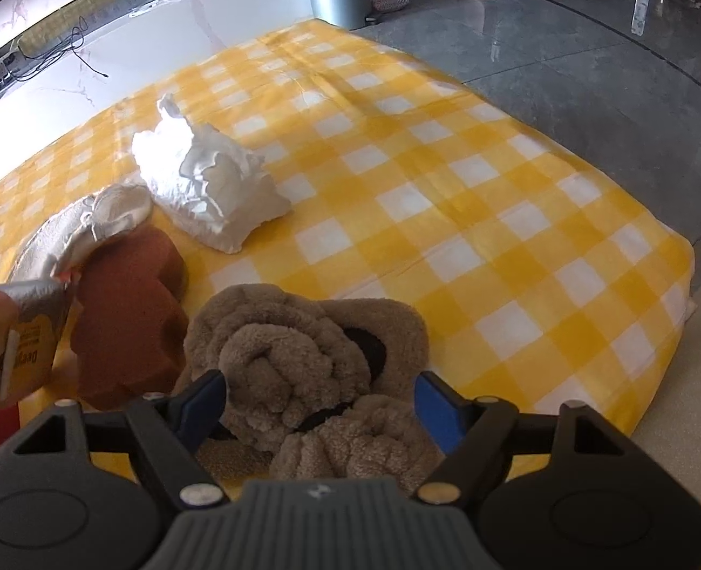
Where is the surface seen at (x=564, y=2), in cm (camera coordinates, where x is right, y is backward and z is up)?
(118.3, -154.8, 149.4)

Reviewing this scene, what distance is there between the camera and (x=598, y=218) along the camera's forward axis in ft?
0.81

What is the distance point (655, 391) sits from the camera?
7.32 inches

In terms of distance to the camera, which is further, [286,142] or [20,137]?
[20,137]

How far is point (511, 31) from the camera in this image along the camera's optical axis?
1.30m

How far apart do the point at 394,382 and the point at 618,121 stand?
3.987ft

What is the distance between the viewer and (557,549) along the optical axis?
0.139 ft

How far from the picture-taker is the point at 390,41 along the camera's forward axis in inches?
50.60

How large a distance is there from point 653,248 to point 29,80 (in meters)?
1.81

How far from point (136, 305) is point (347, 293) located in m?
0.12

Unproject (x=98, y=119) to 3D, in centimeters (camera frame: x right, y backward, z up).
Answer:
(-32.7, -42.3, 21.9)

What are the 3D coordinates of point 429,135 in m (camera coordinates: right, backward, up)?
(0.065, -0.309, 0.121)

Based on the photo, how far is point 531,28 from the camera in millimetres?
1323

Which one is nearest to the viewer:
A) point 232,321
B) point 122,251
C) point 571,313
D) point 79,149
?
point 232,321

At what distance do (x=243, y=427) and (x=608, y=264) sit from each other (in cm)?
23.4

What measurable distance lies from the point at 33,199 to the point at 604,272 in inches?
21.35

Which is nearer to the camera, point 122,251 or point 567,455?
point 567,455

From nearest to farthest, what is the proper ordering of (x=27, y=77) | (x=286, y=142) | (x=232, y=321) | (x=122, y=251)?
(x=232, y=321)
(x=122, y=251)
(x=286, y=142)
(x=27, y=77)

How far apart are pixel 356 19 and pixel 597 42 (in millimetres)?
1040

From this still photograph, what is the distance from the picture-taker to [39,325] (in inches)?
7.05

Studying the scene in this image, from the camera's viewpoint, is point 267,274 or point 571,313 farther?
point 267,274

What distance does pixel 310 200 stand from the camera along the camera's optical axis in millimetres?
283

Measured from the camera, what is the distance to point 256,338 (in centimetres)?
14.4
